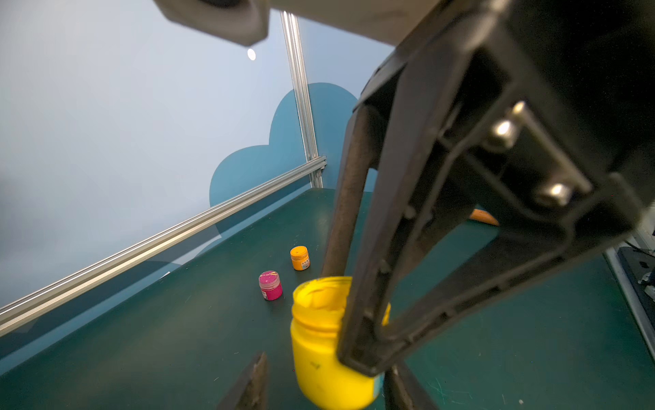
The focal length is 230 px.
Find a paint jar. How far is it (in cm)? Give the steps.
Pixel: (269, 278)
Edges: (266, 271), (274, 299)
Span in the image = sqrt((274 - 266)^2 + (299 - 271)^2) = 29 px
Physical span: about 4.4 cm
Depth = focal length * physical span / span in the image = 230 * 4.4 / 29 = 34.9 cm
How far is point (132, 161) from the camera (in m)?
0.442
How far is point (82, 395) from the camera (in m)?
0.282
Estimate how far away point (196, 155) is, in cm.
52.8
